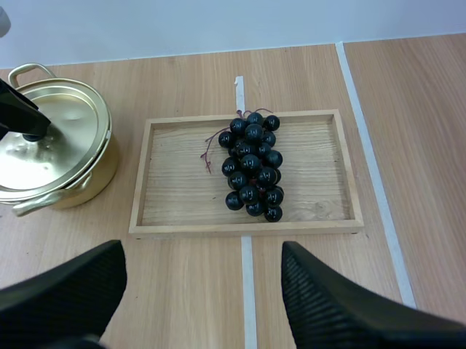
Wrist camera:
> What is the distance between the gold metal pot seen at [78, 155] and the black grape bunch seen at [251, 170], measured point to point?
approx. 19 centimeters
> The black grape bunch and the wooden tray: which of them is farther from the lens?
the wooden tray
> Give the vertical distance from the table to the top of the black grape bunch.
approx. 7 centimeters
